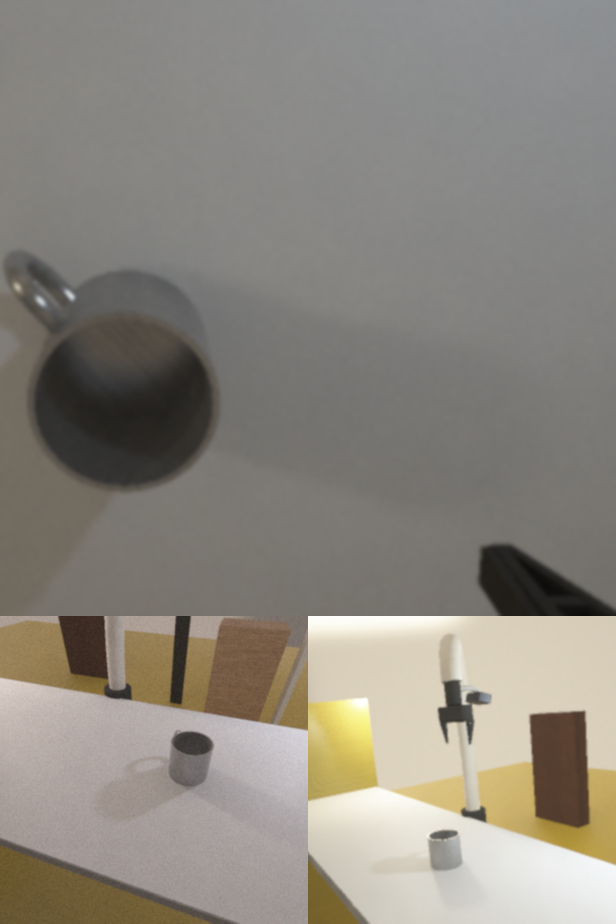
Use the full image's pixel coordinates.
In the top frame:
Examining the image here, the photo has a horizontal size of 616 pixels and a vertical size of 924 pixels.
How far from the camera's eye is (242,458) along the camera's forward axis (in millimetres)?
426

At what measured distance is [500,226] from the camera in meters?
0.419

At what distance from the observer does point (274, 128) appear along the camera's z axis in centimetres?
38.3

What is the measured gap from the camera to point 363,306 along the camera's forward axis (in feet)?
1.365

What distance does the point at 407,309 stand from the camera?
1.381 feet

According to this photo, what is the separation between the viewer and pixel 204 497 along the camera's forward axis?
42.8 centimetres

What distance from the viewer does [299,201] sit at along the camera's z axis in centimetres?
39.5

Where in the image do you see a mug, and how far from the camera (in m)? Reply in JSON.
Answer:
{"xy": [118, 375], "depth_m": 0.396}

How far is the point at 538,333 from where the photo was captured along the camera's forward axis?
43.8 centimetres
